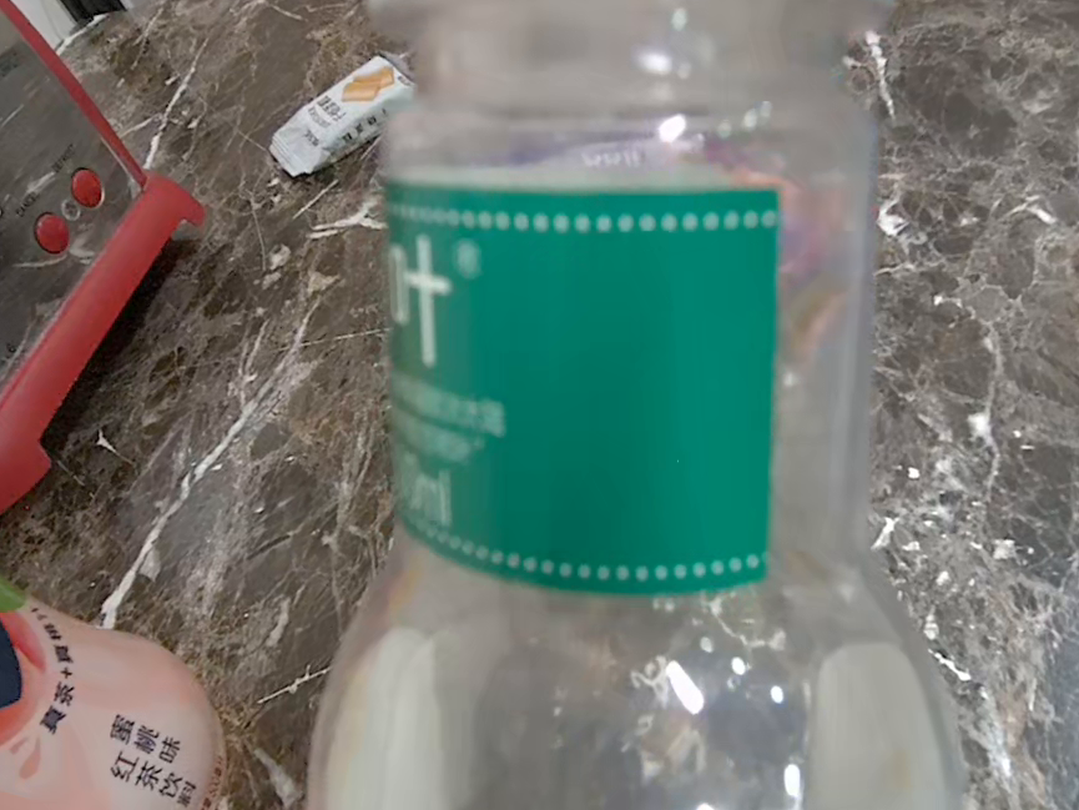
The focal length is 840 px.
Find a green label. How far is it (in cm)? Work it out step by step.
Location: (583, 315)
Edges: (576, 589), (583, 192)
Span in pixels = √((583 - 576)² + (589 - 192)²) = 397 px
Actual span ≈ 2.7 cm
Distance = focal length · actual span / span in pixels = 840 · 2.7 / 397 = 5.7 cm
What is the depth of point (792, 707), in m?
0.065
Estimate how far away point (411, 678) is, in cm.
6.7
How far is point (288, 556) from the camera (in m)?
0.303
